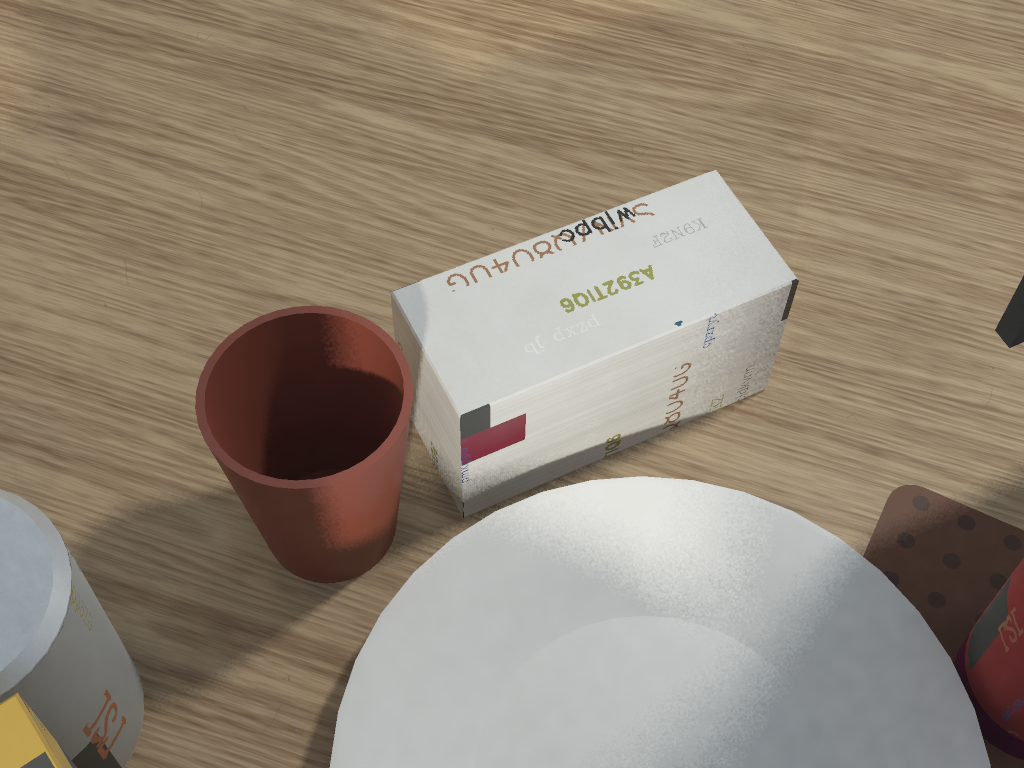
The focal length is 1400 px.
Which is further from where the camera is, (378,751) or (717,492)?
(717,492)

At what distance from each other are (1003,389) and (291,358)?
0.290 meters

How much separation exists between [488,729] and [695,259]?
184 mm

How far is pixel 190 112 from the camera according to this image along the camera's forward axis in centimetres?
64.8

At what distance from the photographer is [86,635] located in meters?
0.418

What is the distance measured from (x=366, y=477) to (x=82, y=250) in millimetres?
227

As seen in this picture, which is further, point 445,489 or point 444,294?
point 445,489

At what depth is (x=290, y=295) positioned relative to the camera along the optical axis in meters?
0.592

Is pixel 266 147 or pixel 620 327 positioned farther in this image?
pixel 266 147

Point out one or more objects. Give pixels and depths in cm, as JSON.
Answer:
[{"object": "box", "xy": [591, 338], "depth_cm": 49.1}]

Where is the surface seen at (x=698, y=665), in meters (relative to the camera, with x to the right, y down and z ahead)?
(0.067, 0.101, 0.500)

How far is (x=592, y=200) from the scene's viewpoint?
0.623m

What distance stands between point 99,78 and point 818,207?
0.339 meters

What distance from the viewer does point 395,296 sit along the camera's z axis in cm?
50.0

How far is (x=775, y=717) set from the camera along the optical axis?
1.607ft

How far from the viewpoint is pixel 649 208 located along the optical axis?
52.4cm

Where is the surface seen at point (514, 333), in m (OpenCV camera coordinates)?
(0.001, -0.018, 0.492)

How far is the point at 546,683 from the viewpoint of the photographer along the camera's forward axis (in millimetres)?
495
